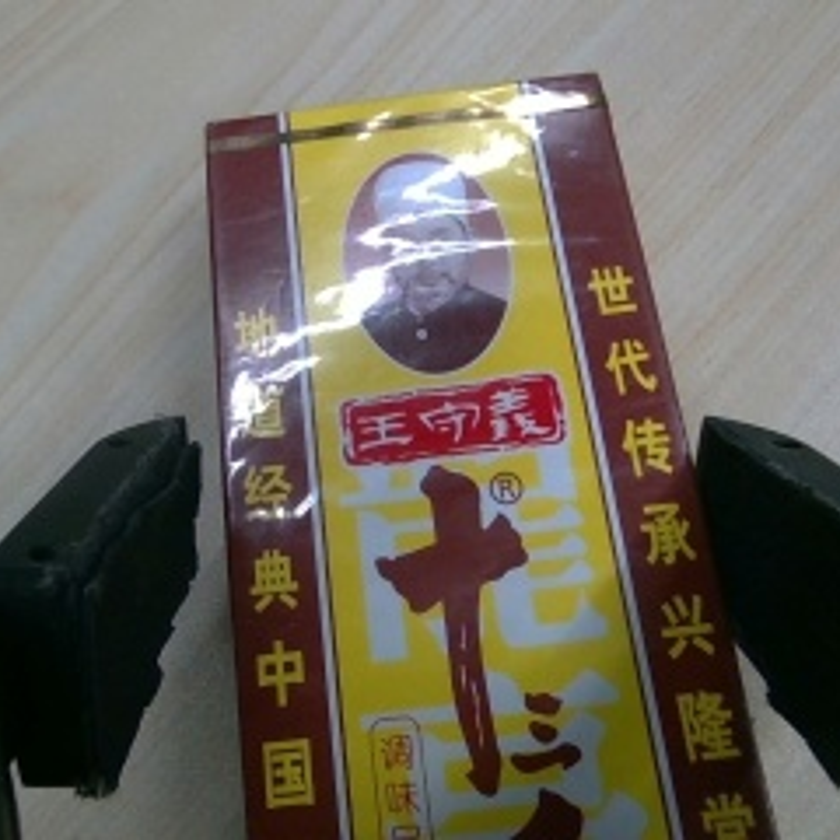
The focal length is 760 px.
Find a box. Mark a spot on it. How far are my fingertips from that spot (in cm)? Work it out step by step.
Where the fingertips would meet: pixel (443, 463), depth ≈ 11.2 cm
Box: pixel (484, 656), depth ≈ 8.9 cm
Forward = object depth − fingertip depth = 8.9 − 11.2 = -2.3 cm
Right of the fingertips ≈ 0.3 cm
Down from the fingertips ≈ 2.1 cm
Distance = √(forward² + right² + down²) = √((-2.3)² + 0.3² + 2.1²) = 3.1 cm
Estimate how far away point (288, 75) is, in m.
0.142
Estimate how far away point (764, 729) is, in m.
0.106
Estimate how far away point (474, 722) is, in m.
0.087
